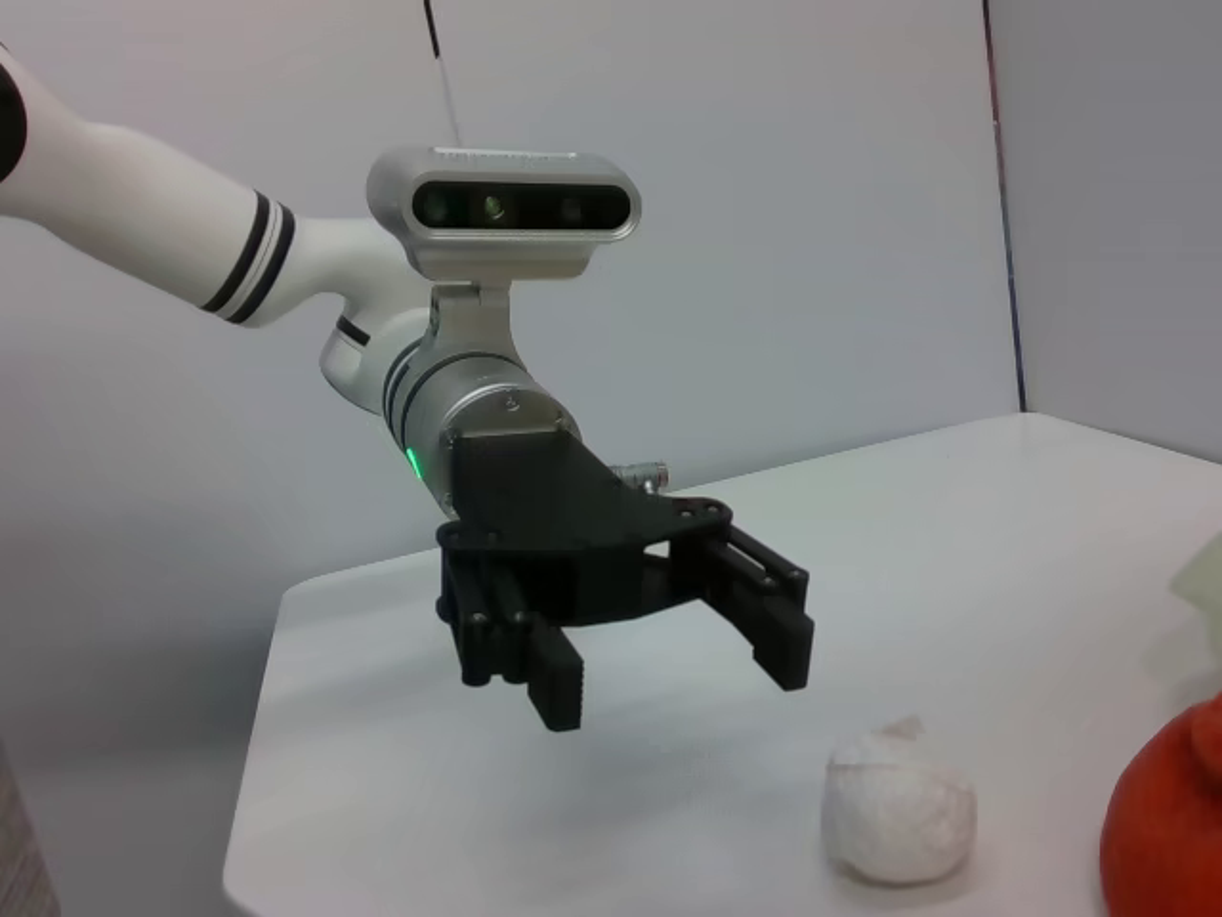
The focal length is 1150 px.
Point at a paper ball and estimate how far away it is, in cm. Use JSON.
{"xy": [898, 812], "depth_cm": 39.7}
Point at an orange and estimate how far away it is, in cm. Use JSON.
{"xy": [1175, 820], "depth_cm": 34.9}
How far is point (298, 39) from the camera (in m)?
0.810
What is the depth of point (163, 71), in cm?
79.8
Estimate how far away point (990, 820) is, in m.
0.419
